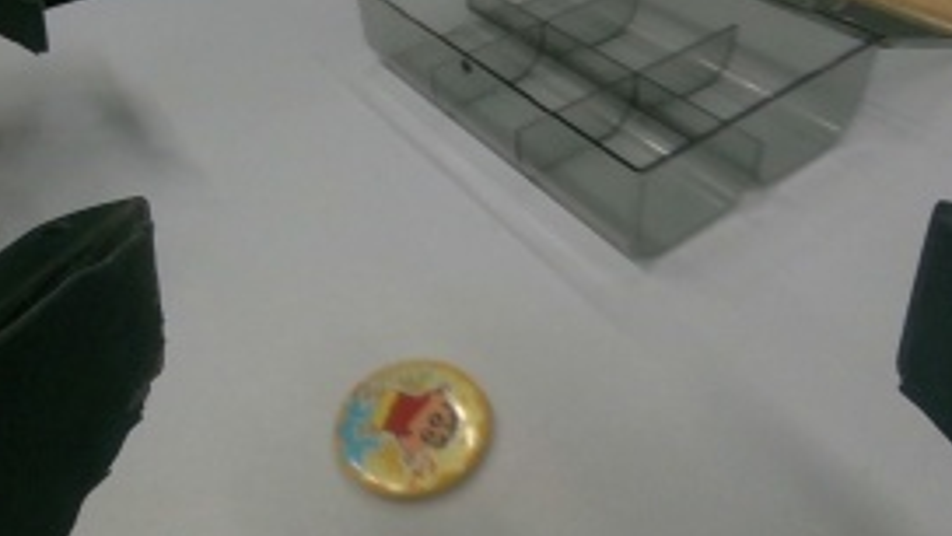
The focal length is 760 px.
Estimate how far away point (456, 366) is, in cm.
23.5
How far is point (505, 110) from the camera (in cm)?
28.5
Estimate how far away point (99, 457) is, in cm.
7.3
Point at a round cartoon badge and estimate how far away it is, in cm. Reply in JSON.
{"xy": [411, 436], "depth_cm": 21.0}
